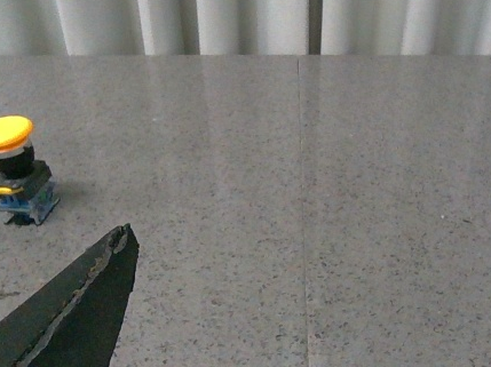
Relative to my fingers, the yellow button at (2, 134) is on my left.
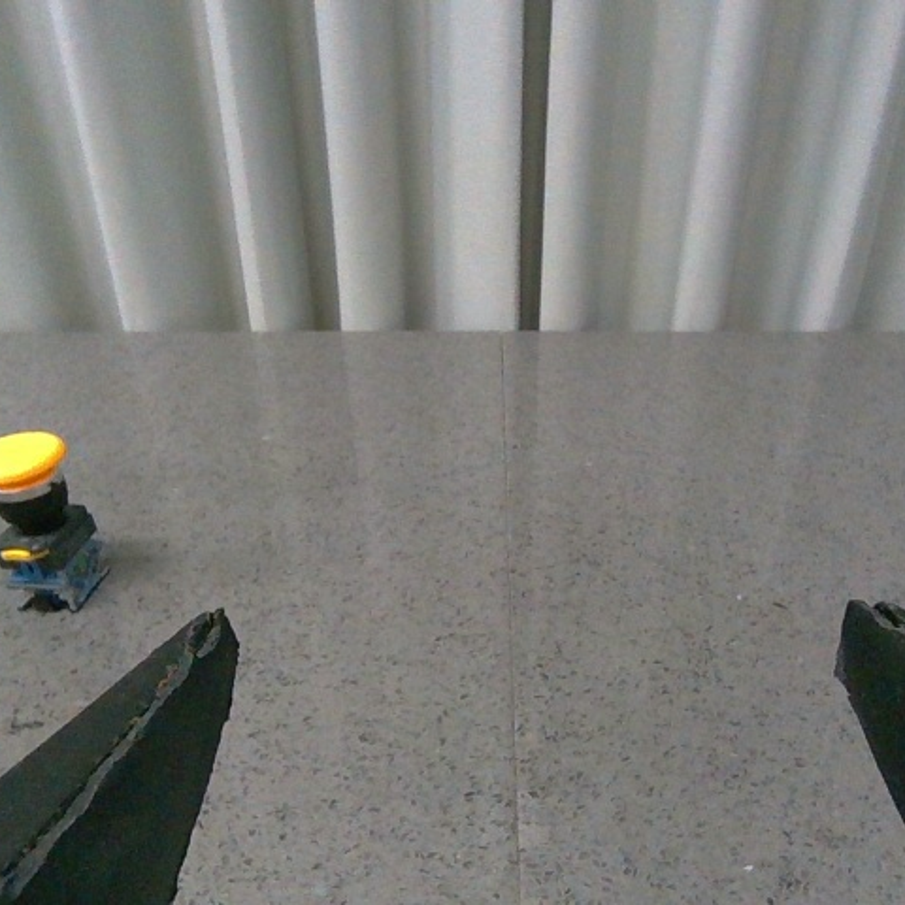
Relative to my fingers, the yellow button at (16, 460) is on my left.
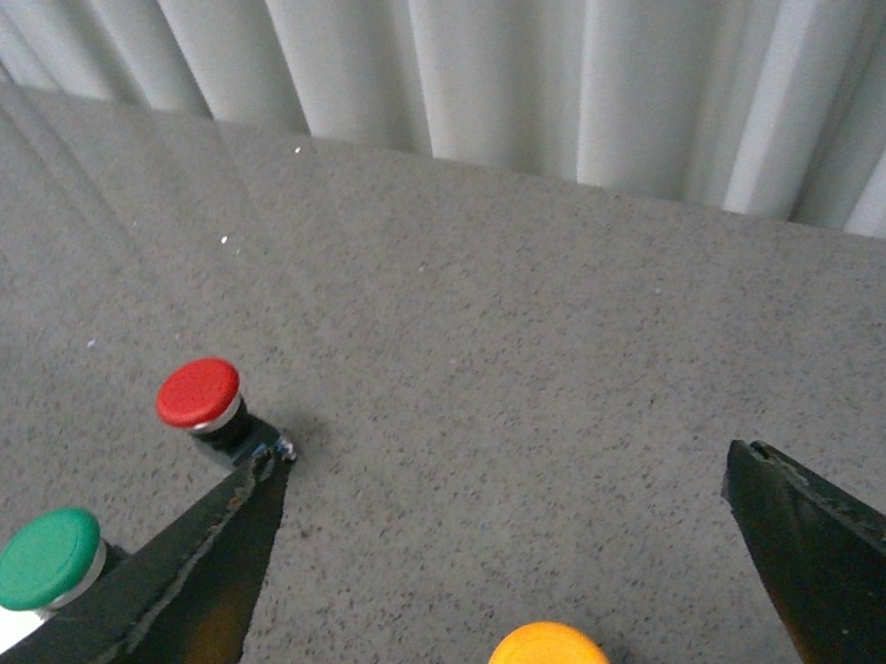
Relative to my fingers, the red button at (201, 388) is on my left.
